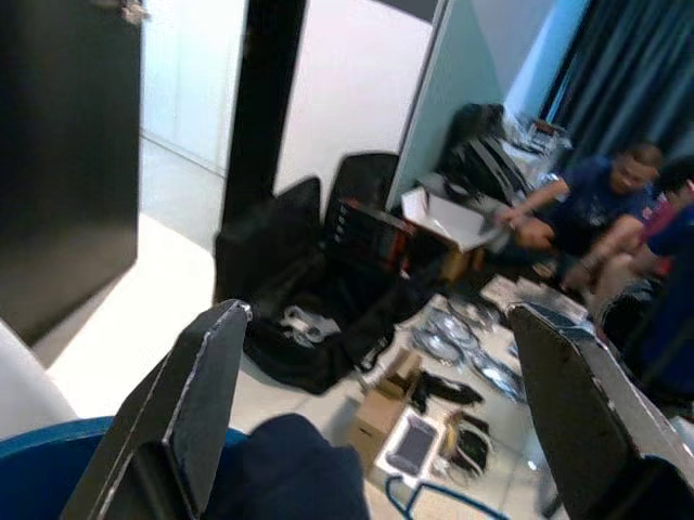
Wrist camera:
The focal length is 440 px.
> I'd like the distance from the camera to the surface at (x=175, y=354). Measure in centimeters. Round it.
I'd say 8 cm.
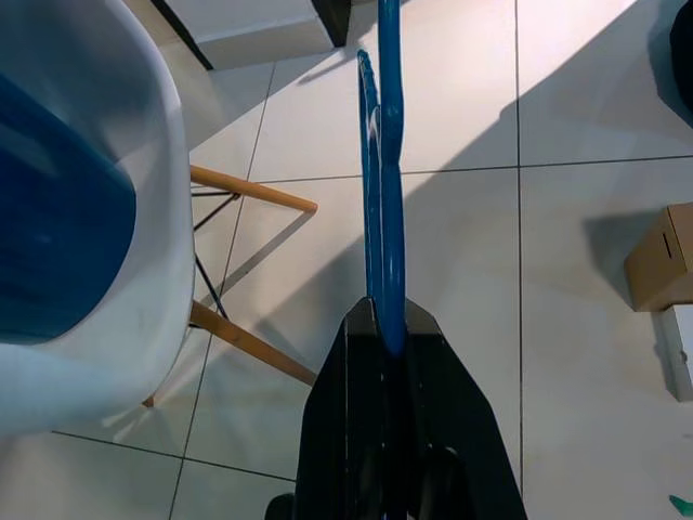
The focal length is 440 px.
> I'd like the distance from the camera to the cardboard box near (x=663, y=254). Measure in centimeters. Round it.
I'd say 53 cm.
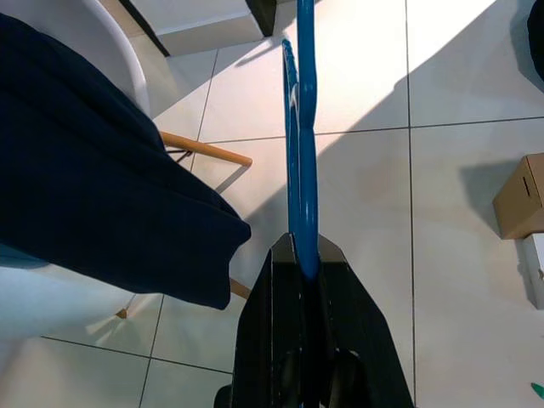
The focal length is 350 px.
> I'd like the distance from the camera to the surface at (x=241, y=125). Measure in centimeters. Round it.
I'd say 100 cm.
